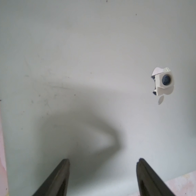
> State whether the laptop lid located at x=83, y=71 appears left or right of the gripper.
Left
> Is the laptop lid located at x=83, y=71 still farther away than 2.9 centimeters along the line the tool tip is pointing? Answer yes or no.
Yes
